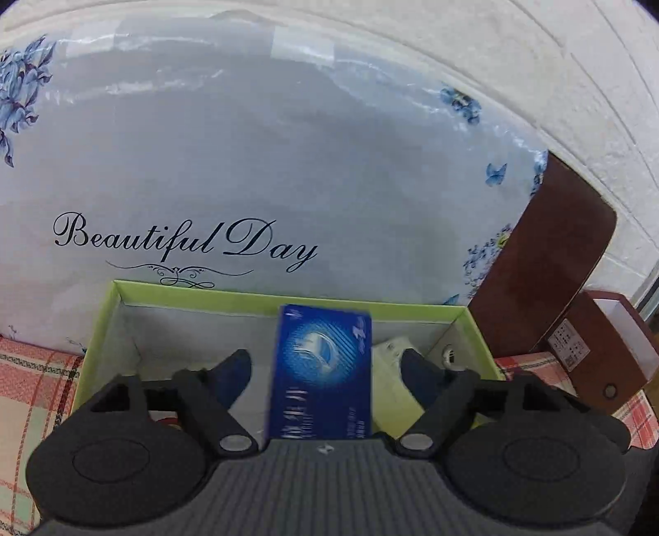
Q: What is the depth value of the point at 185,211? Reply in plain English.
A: The point at 185,211 appears at a camera distance of 15.2 centimetres.
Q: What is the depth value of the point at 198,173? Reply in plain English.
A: The point at 198,173 appears at a camera distance of 14.0 centimetres.
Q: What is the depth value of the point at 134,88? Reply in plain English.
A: The point at 134,88 appears at a camera distance of 10.3 centimetres.
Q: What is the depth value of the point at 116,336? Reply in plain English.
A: The point at 116,336 appears at a camera distance of 16.5 centimetres.
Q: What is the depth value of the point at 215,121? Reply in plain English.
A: The point at 215,121 appears at a camera distance of 12.5 centimetres.
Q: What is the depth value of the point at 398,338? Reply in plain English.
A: The point at 398,338 appears at a camera distance of 25.3 centimetres.
